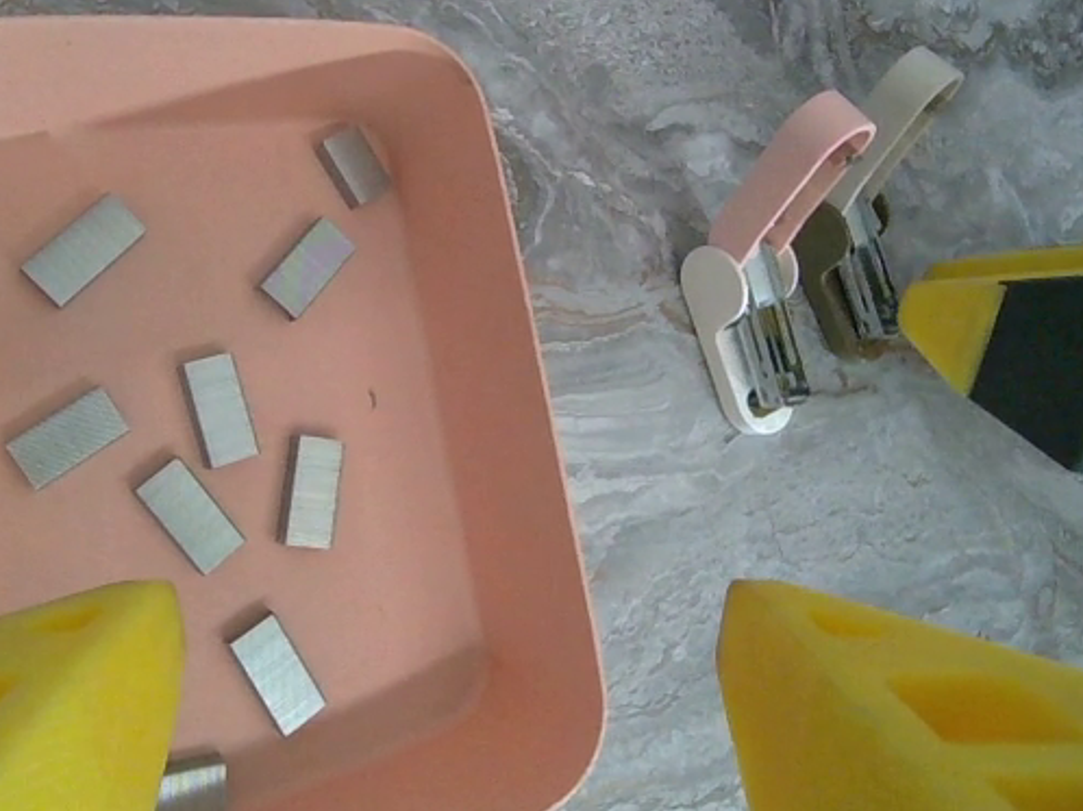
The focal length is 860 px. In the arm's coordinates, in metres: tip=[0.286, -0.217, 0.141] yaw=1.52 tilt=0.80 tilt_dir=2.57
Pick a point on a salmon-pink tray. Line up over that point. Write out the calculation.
Salmon-pink tray: pixel (525, 351)
Spot straight below the gripper: (218, 560)
Error right in the picture: about 0.063 m
Error up in the picture: about 0.048 m
Picture right, in the arm's axes = (cos(yaw), sin(yaw)) = (cos(1.52), sin(1.52)) = (0.051, 0.999)
Picture up, in the arm's axes = (-sin(yaw), cos(yaw)) = (-0.999, 0.051)
Move = error right * picture right + error up * picture up = 0.063 * (0.051, 0.999) + 0.048 * (-0.999, 0.051) = (-0.045, 0.065) m
Target = tip + move = (0.286, -0.217) + (-0.045, 0.065) = (0.241, -0.152) m
Distance to move = sqrt((-0.045)^2 + 0.065^2) = 0.079 m
Lined up already (within 0.02 m)? 0.079 >= 0.02, so no
